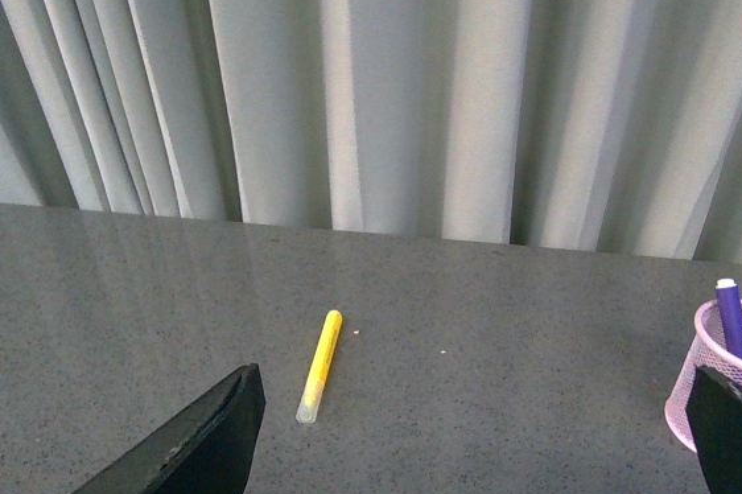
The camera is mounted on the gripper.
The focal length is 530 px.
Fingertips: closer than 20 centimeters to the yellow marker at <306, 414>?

Nope.

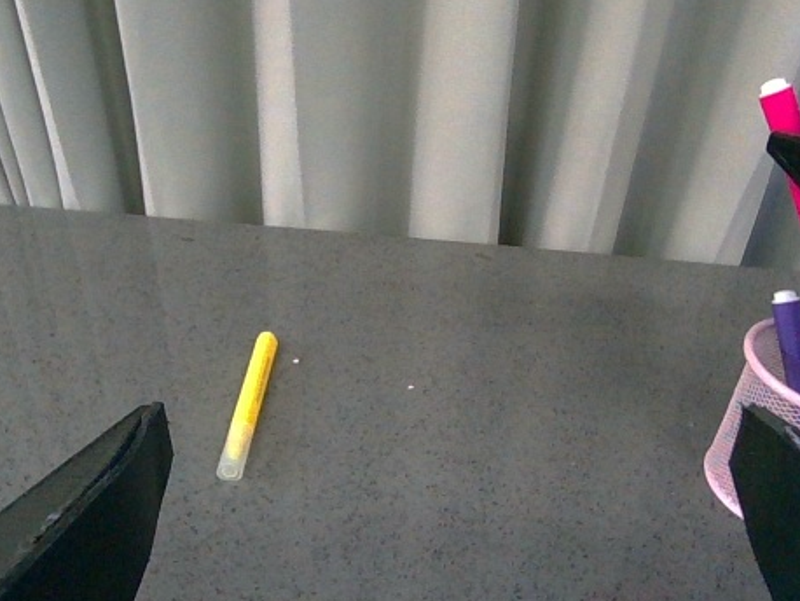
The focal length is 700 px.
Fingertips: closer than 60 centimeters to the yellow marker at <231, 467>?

Yep.

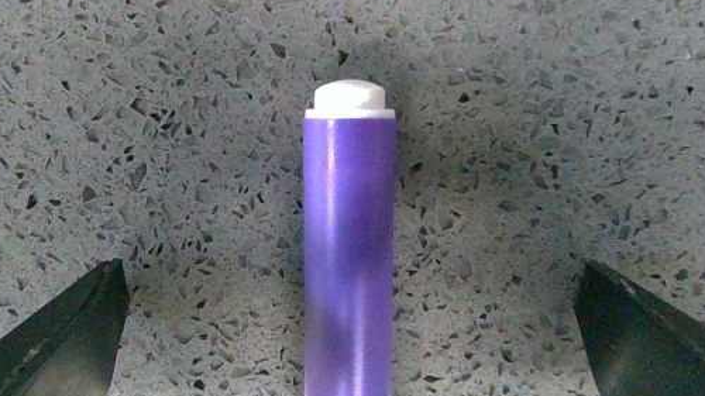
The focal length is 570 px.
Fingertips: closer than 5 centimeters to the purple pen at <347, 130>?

Yep.

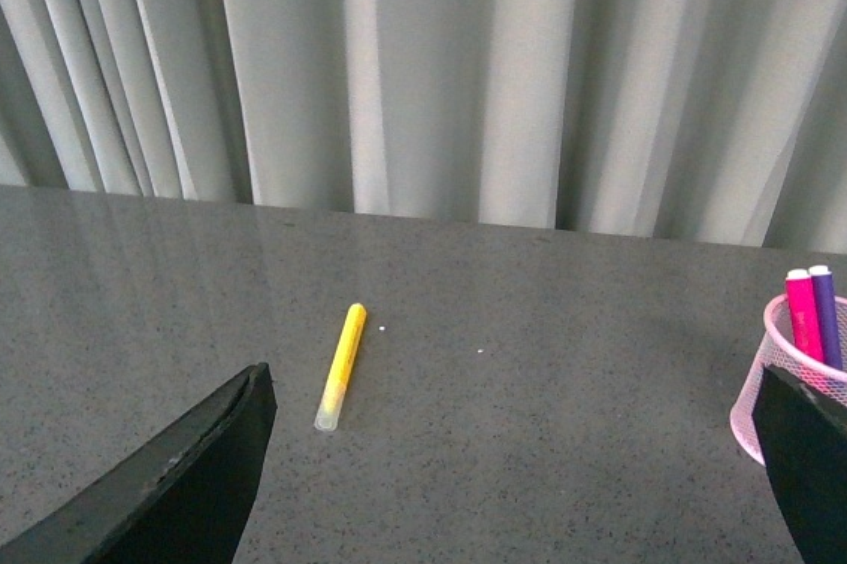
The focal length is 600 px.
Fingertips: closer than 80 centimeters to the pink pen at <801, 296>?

Yep.

